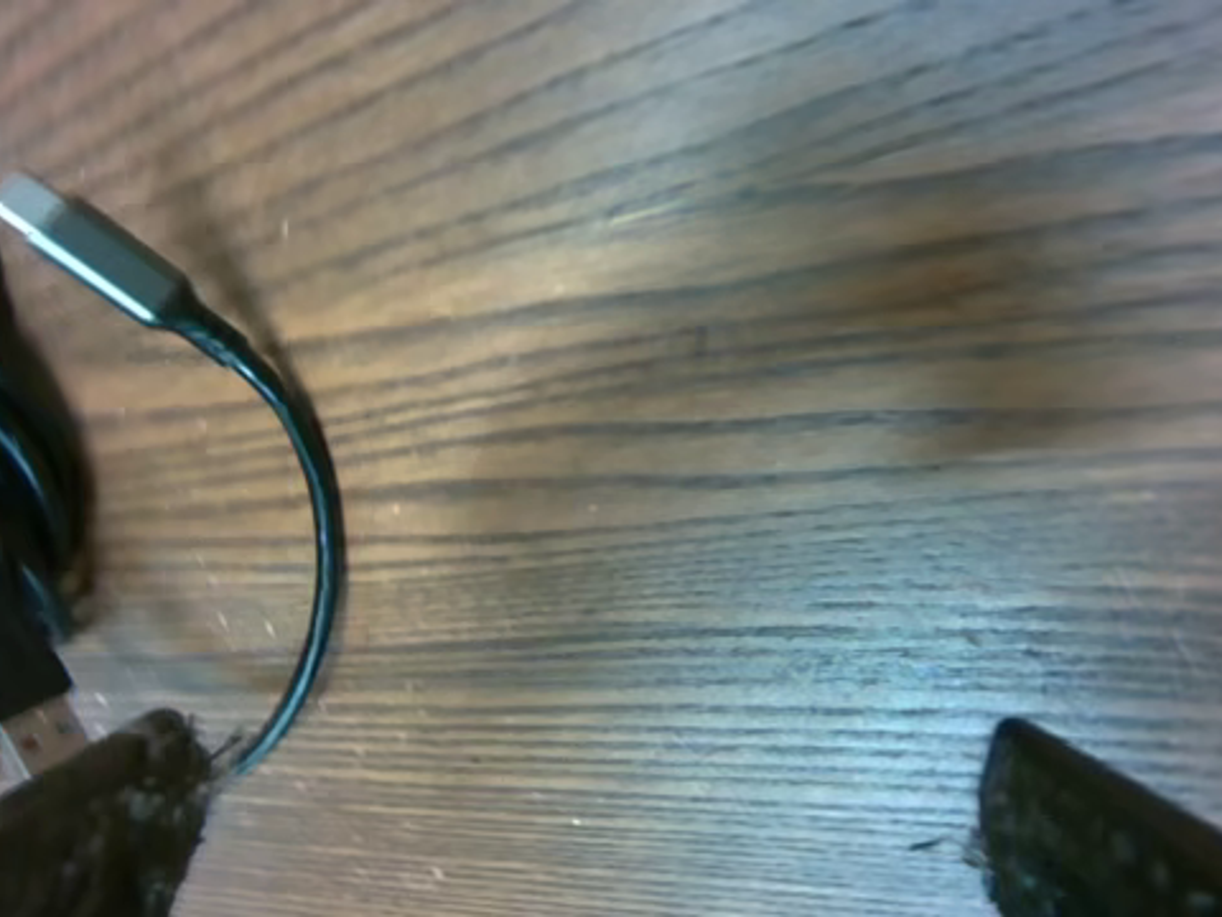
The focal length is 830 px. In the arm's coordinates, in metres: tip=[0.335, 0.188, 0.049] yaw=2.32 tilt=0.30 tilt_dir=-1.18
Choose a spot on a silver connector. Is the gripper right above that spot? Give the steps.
Silver connector: pixel (44, 734)
Spot straight below the gripper: (696, 553)
Offset right in the picture ≈ -0.131 m
Offset up in the picture ≈ -0.046 m
Picture right, in the arm's axes = (cos(yaw), sin(yaw)) = (cos(2.32), sin(2.32)) = (-0.681, 0.732)
Picture up, in the arm's axes = (-sin(yaw), cos(yaw)) = (-0.732, -0.681)
Move = offset right * picture right + offset up * picture up = -0.131 * (-0.681, 0.732) + (-0.046) * (-0.732, -0.681) = (0.123, -0.065) m
Target = tip + move = (0.335, 0.188) + (0.123, -0.065) = (0.458, 0.123) m
Distance to move = sqrt(0.123^2 + (-0.065)^2) = 0.139 m
Lined up (within 0.02 m)? 0.139 >= 0.02, so no
